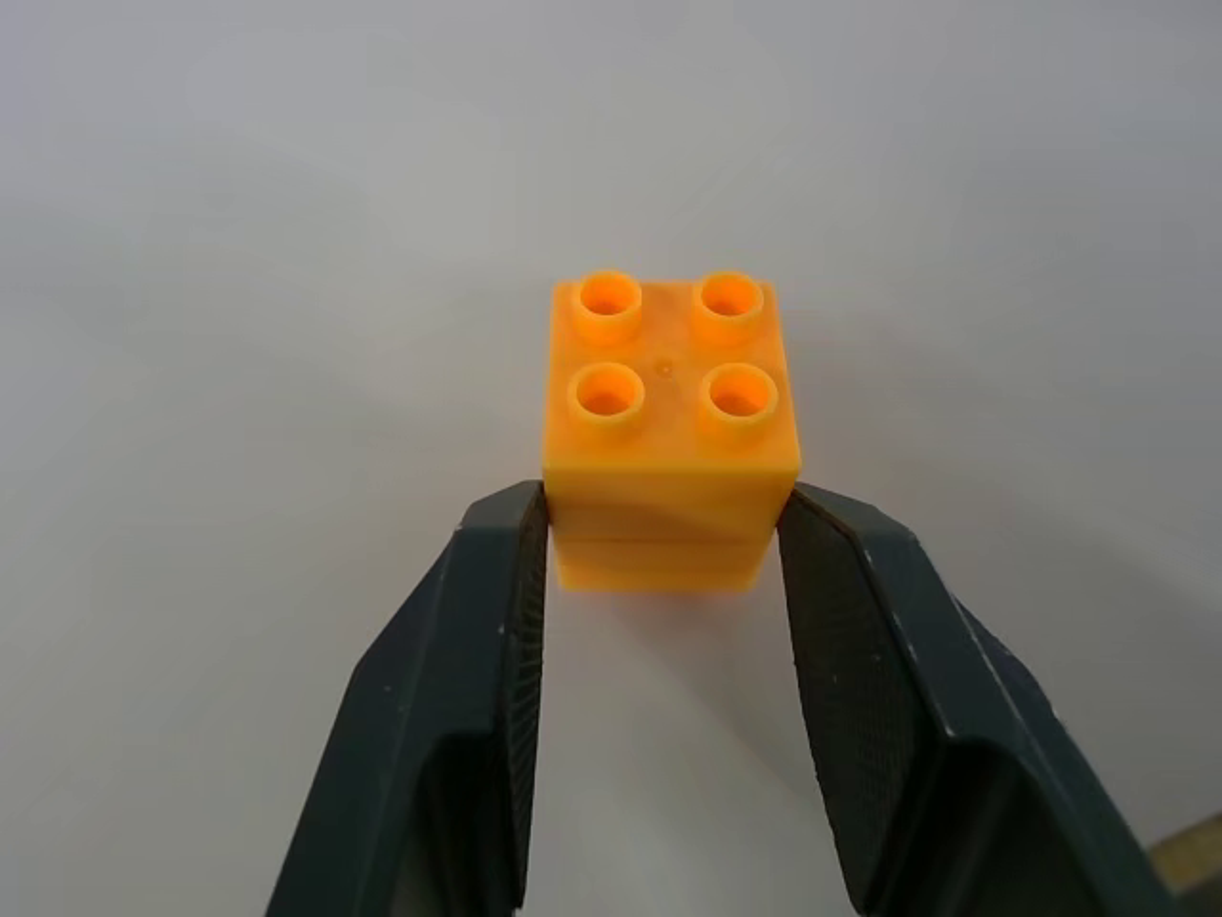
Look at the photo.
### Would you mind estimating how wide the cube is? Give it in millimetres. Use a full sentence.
The cube measures 31 millimeters across.

